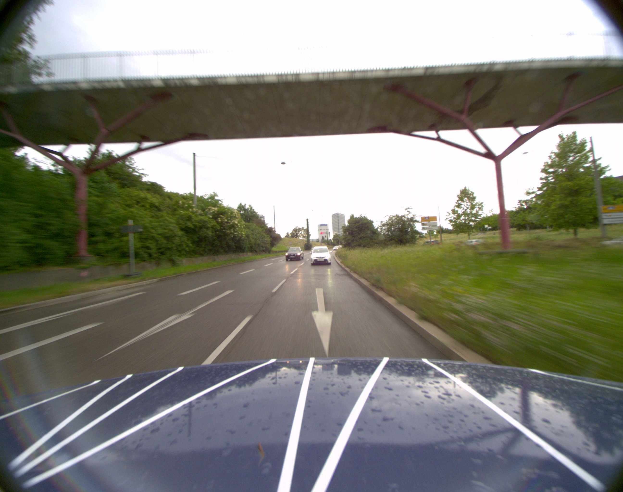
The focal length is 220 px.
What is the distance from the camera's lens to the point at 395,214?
2849cm

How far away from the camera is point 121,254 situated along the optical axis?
40.3 ft

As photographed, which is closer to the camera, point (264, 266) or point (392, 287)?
point (392, 287)

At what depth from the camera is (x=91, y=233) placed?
11.0 metres

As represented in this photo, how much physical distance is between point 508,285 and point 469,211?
49.6 meters

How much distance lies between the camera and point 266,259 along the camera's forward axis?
29.3 metres

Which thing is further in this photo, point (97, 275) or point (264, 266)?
point (264, 266)

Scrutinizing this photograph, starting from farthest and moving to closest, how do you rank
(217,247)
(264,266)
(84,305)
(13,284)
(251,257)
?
(251,257), (217,247), (264,266), (13,284), (84,305)

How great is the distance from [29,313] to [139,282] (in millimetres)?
4295

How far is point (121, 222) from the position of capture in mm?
12606

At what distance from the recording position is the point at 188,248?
17.3 meters

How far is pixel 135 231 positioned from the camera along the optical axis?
35.7 feet

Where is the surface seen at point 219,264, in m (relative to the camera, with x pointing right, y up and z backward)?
(-7.89, -1.40, -18.55)

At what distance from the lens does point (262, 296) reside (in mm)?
7776

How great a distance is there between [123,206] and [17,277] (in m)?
8.94

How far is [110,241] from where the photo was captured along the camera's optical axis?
38.4 feet

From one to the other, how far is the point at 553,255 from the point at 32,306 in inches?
648

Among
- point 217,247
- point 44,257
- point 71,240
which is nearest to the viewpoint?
point 44,257

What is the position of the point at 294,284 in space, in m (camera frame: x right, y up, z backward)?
(-0.81, -1.63, -9.89)

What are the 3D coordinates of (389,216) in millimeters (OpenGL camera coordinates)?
(9669, 3989, -27429)

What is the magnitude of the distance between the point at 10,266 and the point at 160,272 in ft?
19.3

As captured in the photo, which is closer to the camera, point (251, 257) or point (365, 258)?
point (365, 258)

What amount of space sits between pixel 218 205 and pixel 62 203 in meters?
11.3
